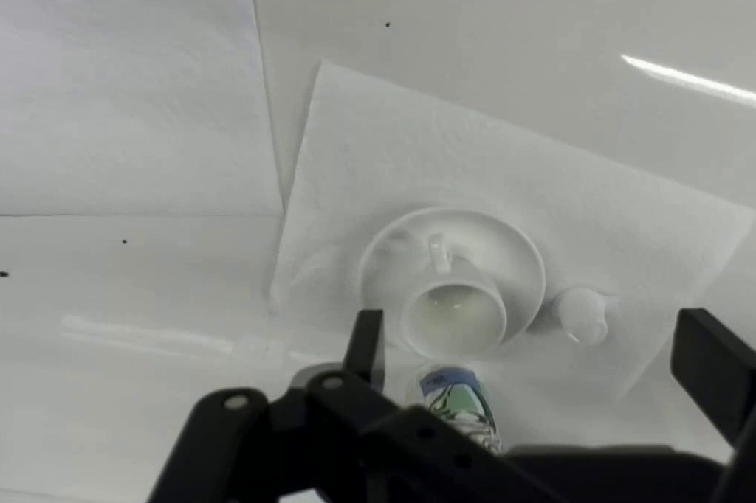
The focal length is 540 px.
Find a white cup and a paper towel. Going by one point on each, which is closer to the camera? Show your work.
White cup: pixel (451, 305), depth ~ 37.2 cm
Paper towel: pixel (113, 110), depth ~ 30.7 cm
Depths: 30.7 < 37.2
Closer to the camera: paper towel
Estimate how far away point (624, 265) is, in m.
0.357
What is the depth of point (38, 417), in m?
0.446
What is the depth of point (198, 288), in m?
0.373
